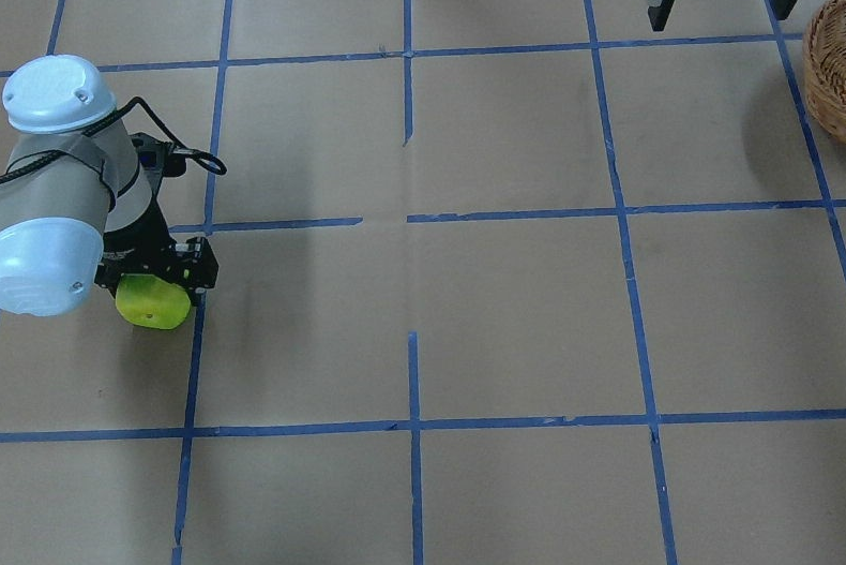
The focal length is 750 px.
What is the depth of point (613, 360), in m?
0.802
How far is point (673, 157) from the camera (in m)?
0.902
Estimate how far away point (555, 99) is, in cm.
94.1
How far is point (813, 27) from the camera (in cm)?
88.7
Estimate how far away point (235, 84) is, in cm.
98.0
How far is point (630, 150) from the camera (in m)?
0.905
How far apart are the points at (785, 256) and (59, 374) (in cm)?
82.0
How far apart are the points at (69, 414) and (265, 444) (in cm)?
21.8
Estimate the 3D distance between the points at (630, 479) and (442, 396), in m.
0.204
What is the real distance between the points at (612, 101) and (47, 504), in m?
0.790
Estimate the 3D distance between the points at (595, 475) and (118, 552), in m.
0.485
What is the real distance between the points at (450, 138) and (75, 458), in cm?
55.6
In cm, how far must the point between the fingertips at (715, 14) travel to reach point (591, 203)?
33.7
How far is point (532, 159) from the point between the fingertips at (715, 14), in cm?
35.5
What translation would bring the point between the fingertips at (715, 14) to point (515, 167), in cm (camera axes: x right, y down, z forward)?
-9.7, 8.8, 33.7
